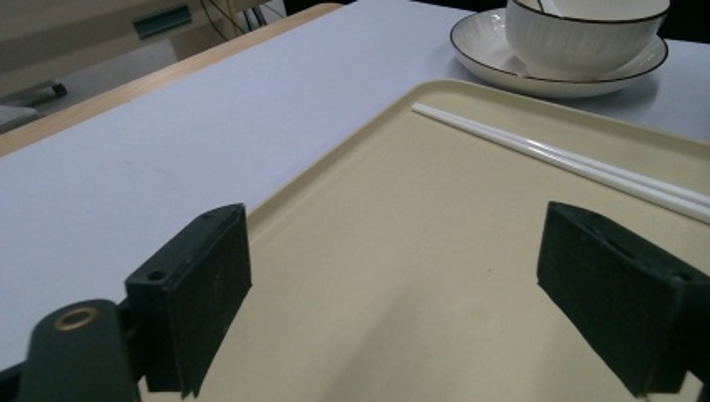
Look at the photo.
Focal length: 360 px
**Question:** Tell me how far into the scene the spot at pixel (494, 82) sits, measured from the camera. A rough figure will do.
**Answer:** 30 cm, roughly.

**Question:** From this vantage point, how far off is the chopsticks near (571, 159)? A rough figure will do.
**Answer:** About 25 cm.

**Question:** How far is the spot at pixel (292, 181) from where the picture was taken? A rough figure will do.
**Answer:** 23 cm, roughly.

